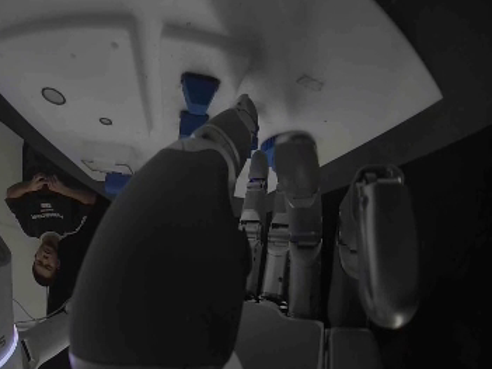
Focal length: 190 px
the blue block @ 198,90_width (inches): 0.7
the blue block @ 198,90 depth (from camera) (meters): 0.106
